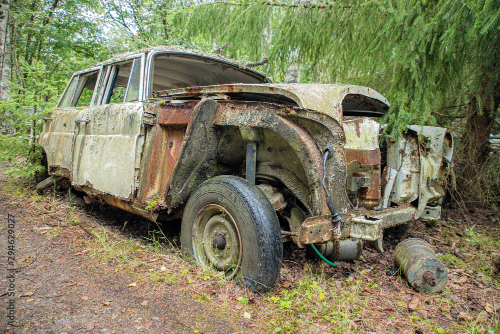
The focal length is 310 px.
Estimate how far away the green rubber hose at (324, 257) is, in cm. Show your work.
Endpoints: (310, 244), (336, 266)
Actual size ≈ 33.0 cm
Size in pixels = √((336 − 310)² + (266 − 244)²) = 34 px
Distance from the camera = focal length × actual size / size in pixels = 310 × 33.0 / 34 = 300.9 cm
